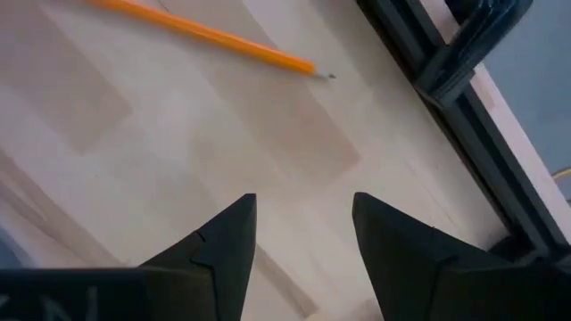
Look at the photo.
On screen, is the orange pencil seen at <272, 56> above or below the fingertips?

Above

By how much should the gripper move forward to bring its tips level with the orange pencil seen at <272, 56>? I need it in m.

0.084m

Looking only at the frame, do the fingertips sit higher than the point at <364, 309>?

Yes

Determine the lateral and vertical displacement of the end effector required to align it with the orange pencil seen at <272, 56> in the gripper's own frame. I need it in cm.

Left: 1.7cm / up: 5.3cm

